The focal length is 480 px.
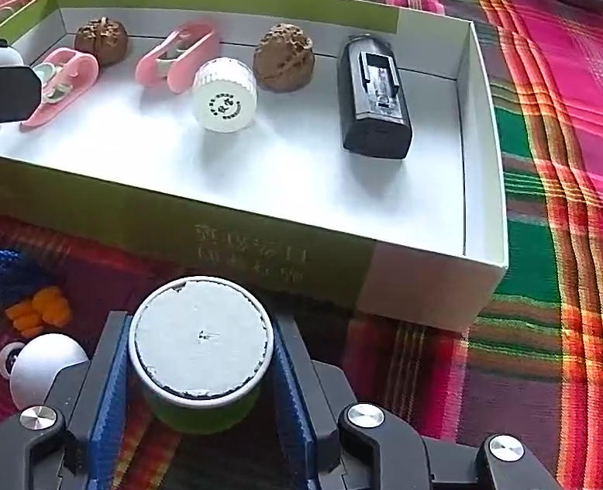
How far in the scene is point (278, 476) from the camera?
0.388 ft

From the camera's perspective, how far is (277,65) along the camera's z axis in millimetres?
200

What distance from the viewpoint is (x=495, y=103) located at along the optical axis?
224mm

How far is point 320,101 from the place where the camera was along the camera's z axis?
0.698 ft

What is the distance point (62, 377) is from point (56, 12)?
246 mm

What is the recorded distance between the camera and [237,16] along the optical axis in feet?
0.743

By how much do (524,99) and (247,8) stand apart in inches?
6.07

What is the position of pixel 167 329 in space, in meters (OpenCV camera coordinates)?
(-0.031, 0.020, 0.108)

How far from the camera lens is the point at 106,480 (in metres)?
0.075

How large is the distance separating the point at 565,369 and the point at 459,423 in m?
0.044

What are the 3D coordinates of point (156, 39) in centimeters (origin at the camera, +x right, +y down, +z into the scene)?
(-7.8, -11.5, 24.1)

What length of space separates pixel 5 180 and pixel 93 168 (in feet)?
0.148

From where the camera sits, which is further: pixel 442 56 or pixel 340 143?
pixel 442 56

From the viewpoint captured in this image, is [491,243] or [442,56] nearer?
[491,243]

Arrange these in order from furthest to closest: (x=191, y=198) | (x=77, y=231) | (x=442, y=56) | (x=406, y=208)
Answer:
(x=442, y=56)
(x=406, y=208)
(x=77, y=231)
(x=191, y=198)

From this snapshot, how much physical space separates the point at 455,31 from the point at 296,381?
0.624ft

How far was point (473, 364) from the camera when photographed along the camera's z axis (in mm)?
140

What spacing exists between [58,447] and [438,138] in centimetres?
18.4

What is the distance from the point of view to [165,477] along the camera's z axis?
0.115 metres

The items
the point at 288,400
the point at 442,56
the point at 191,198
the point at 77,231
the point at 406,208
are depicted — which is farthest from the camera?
the point at 442,56

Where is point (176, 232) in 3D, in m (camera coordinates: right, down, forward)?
(-0.037, -0.004, 0.139)

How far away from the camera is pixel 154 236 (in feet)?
0.470
